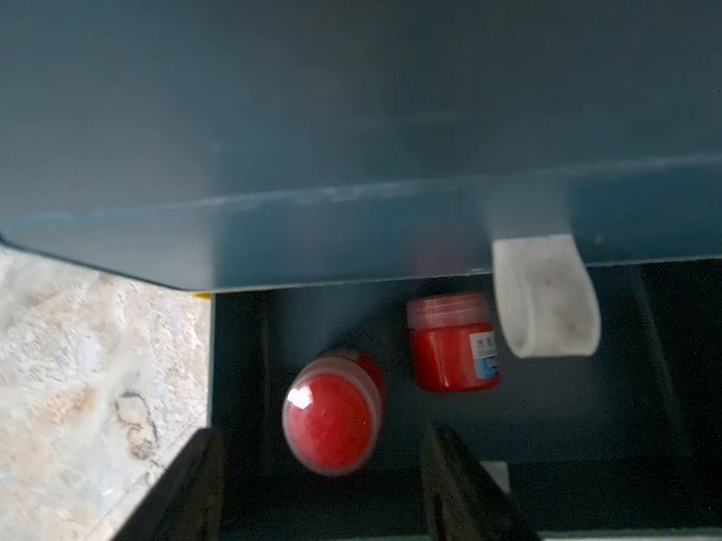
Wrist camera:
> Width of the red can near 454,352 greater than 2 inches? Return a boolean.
false
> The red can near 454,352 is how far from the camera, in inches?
5.8
